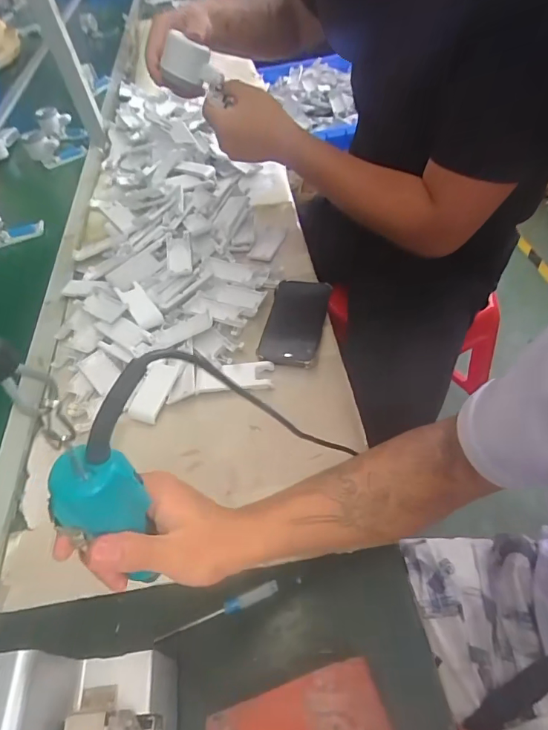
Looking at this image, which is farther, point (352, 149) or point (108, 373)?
point (352, 149)

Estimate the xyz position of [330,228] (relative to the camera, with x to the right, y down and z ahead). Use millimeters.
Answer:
(148, -357, 1144)

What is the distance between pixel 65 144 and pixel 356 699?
133.6 cm

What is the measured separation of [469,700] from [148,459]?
453 mm

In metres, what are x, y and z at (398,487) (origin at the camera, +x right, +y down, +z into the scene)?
(0.112, 0.111, 0.396)

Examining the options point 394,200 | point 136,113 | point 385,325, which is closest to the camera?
point 394,200

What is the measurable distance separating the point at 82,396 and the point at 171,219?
352mm

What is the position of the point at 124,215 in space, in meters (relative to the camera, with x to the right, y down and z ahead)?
(-0.279, -0.279, 0.819)

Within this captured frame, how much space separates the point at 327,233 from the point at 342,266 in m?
0.11

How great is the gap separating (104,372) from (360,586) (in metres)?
0.42

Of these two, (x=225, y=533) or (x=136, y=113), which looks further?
(x=136, y=113)

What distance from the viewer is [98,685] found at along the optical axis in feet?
1.03

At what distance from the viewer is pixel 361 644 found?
1.248 ft

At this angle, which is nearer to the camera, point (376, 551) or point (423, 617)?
point (376, 551)

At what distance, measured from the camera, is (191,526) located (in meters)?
0.31

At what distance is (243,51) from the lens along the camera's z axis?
761 millimetres

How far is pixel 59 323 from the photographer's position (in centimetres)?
67.5

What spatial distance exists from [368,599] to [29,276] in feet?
5.12

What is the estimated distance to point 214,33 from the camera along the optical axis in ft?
2.25

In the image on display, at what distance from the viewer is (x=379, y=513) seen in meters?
0.39

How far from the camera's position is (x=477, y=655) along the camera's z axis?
49.3 cm

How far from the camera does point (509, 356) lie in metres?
1.49

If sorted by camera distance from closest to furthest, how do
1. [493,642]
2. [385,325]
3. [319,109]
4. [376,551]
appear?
[376,551] < [493,642] < [385,325] < [319,109]
